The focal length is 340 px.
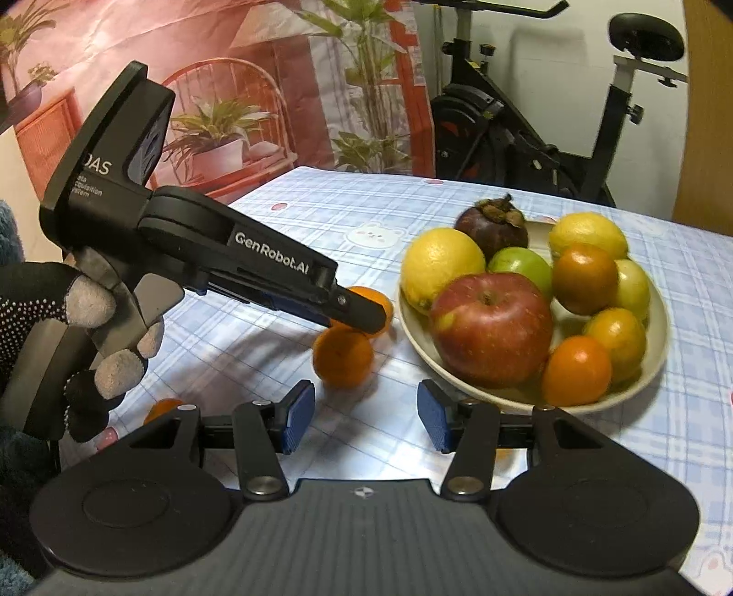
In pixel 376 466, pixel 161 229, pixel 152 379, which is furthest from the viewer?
pixel 152 379

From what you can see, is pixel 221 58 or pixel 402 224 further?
pixel 221 58

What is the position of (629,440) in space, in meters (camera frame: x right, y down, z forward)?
(0.145, 0.076, 0.132)

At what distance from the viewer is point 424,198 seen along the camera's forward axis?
15.94 inches

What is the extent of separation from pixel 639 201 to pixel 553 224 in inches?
40.10

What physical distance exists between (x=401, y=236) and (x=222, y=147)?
2.324ft

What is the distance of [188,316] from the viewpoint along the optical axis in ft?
0.959

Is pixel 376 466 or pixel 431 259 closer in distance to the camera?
pixel 376 466

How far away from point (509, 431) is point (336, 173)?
536 mm

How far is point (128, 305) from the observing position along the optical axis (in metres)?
0.119

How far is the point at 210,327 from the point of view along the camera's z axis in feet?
0.896

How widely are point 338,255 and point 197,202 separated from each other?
22.9 cm

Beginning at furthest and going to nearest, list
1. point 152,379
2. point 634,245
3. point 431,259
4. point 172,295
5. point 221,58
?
point 221,58
point 634,245
point 152,379
point 431,259
point 172,295

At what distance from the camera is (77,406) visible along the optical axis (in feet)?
0.341

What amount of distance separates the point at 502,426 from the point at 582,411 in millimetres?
83

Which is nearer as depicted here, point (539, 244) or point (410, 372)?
point (410, 372)

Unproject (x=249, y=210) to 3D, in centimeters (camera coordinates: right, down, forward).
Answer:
(-16.8, -13.5, 48.0)

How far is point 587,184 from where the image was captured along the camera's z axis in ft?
2.569

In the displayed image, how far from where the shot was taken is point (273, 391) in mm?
209

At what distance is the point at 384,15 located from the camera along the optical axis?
789 mm

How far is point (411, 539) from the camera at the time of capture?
4.3 centimetres

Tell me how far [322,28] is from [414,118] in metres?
0.439

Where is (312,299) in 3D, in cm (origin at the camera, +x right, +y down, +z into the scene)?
(-2.1, -0.1, 14.4)
